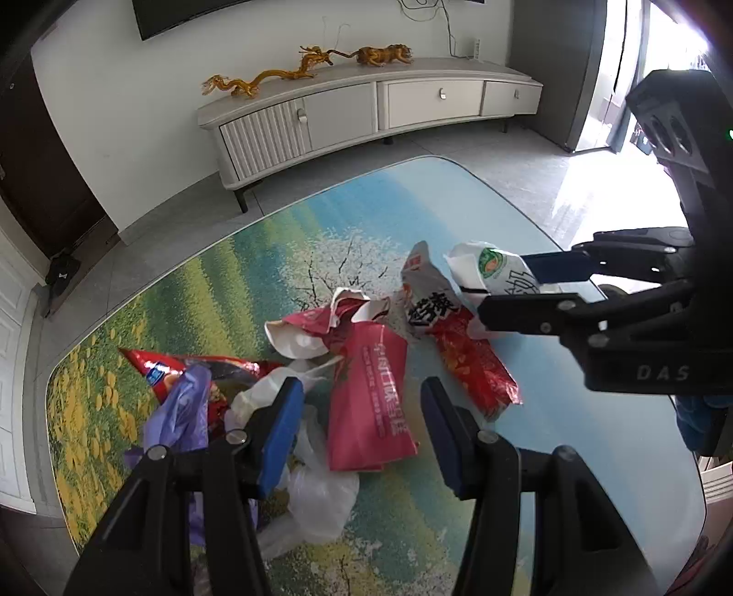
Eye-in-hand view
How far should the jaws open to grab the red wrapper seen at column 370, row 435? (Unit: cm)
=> Around 3.4 centimetres, I'd say.
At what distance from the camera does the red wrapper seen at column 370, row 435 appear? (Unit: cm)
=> I'd say 11.7 centimetres.
